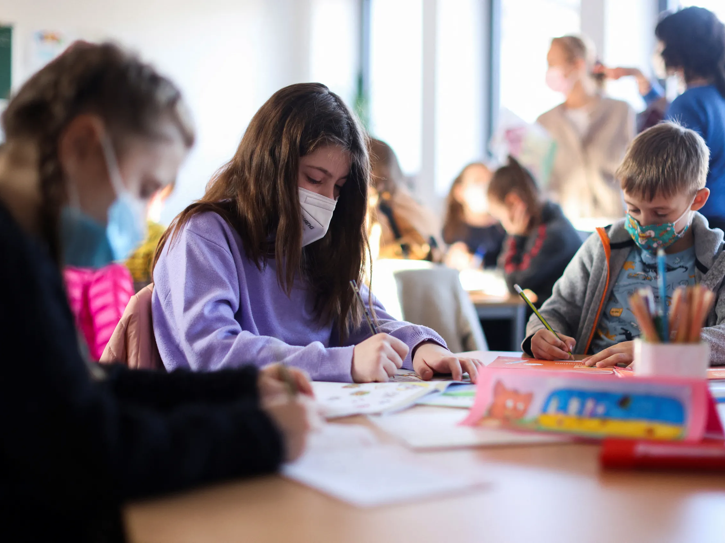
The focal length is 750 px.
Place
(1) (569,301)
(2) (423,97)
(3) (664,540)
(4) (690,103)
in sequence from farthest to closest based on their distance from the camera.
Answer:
(2) (423,97) → (4) (690,103) → (1) (569,301) → (3) (664,540)

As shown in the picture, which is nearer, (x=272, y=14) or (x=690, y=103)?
(x=690, y=103)

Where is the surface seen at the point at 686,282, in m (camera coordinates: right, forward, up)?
(0.71, 1.63, -0.02)

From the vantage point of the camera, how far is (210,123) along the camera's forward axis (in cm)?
638

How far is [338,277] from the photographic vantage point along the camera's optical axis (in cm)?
149

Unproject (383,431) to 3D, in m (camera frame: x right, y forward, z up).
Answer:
(0.02, 0.79, -0.17)

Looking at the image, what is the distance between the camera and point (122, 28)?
19.6 feet

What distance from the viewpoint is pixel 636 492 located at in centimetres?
61

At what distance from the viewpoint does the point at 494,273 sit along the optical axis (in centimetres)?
445

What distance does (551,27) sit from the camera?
4.85m

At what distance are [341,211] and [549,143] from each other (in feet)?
7.50

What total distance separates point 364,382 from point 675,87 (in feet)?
9.71

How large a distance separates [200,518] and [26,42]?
19.7 feet

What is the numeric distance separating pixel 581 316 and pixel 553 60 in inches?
82.6

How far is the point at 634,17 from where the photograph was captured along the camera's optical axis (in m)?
4.03

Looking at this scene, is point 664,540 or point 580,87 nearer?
point 664,540

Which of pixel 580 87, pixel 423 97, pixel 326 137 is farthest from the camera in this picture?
pixel 423 97

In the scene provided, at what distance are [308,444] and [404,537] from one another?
0.18 meters

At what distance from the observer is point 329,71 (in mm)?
6810

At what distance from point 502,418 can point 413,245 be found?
2675 millimetres

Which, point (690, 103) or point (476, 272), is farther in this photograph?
point (476, 272)

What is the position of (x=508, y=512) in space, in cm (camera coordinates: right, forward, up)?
(11, 56, -18)

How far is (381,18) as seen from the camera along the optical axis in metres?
6.63
